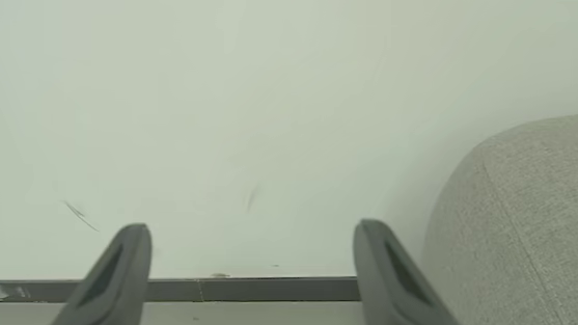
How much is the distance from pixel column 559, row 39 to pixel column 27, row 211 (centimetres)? Just about 68.2 centimetres.
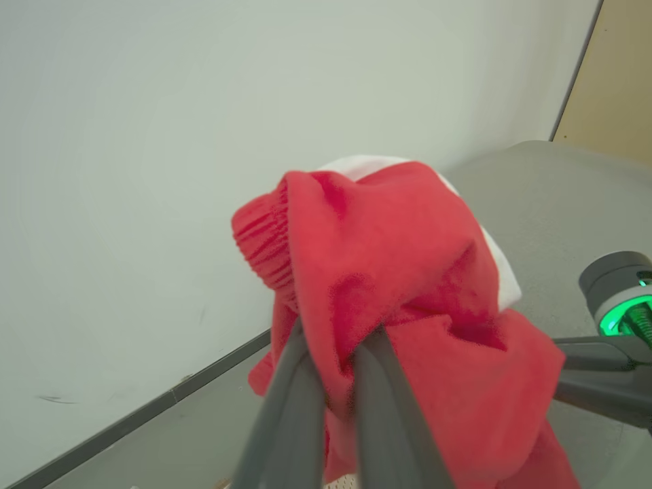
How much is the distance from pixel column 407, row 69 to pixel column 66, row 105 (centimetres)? Just about 65.4 centimetres.
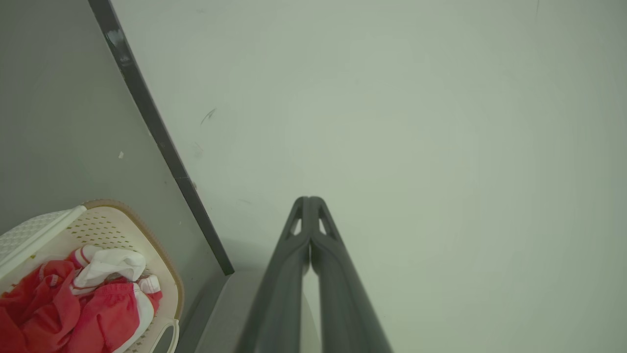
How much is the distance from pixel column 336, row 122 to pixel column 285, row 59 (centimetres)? Just about 16.7 centimetres.
